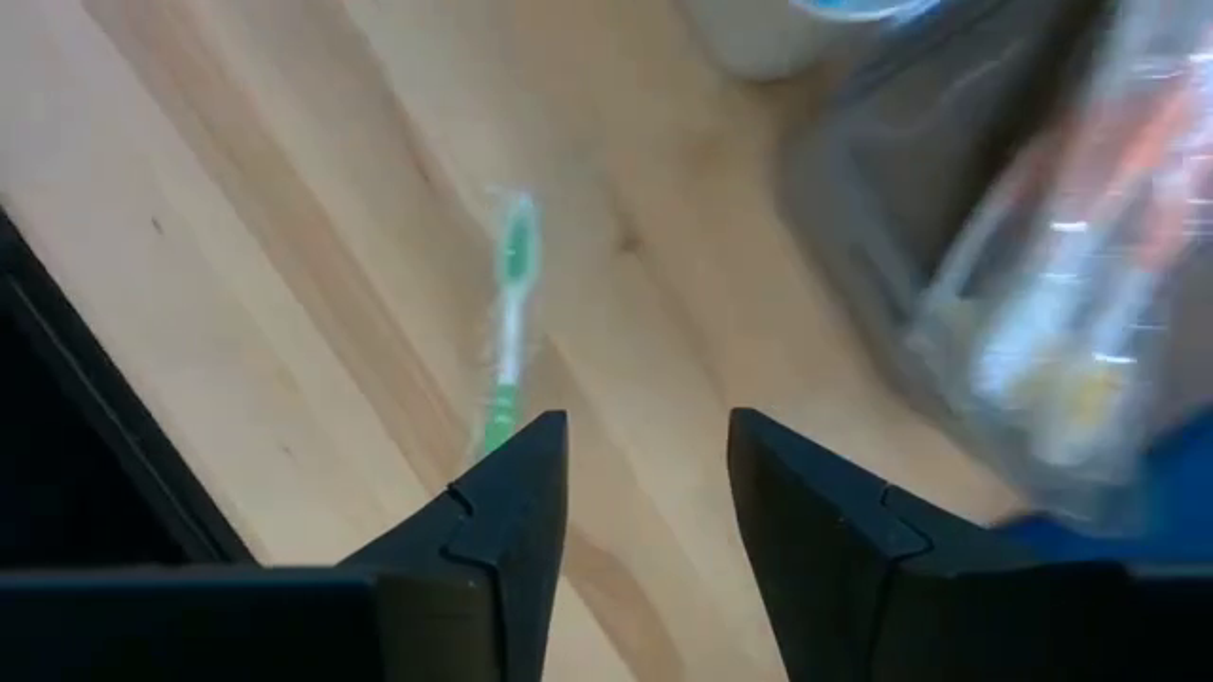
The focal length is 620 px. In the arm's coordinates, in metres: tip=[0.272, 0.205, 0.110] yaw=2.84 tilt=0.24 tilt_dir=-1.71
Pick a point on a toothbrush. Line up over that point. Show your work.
Toothbrush: at (520, 239)
Where the gripper would land: (646, 347)
Gap right in the picture ≈ -0.044 m
Gap up in the picture ≈ 0.038 m
Picture right, in the arm's axes = (cos(yaw), sin(yaw)) = (cos(2.84), sin(2.84)) = (-0.955, 0.297)
Picture up, in the arm's axes = (-sin(yaw), cos(yaw)) = (-0.297, -0.955)
Move = gap right * picture right + gap up * picture up = -0.044 * (-0.955, 0.297) + 0.038 * (-0.297, -0.955) = (0.031, -0.049) m
New position = tip + move = (0.272, 0.205) + (0.031, -0.049) = (0.303, 0.156) m
Distance to move = sqrt(0.031^2 + (-0.049)^2) = 0.058 m
Lined up before the move (within 0.02 m)? 0.058 >= 0.02, so no
